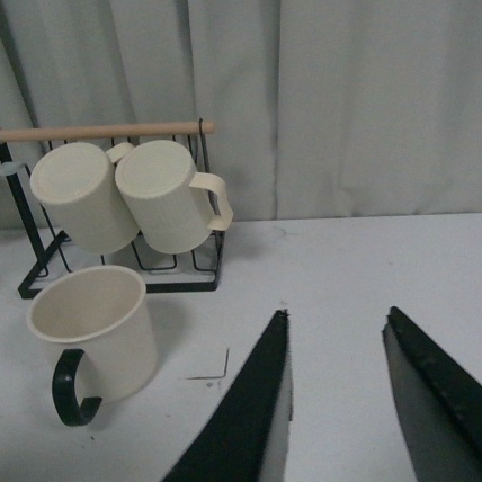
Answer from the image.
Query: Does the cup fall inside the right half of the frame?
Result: no
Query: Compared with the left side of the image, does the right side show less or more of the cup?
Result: less
